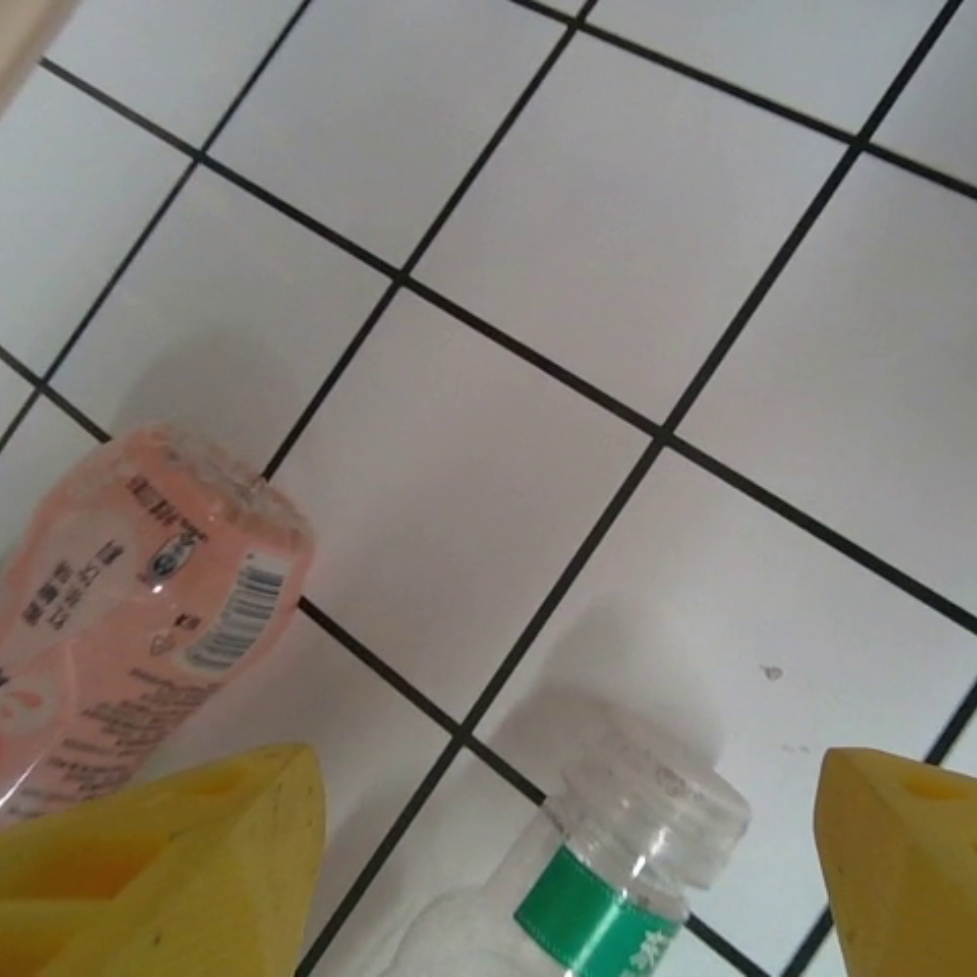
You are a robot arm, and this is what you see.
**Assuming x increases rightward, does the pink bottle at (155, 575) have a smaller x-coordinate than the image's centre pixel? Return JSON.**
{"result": "yes"}

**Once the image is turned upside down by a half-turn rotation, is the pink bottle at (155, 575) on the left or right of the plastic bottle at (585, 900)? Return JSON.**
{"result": "right"}

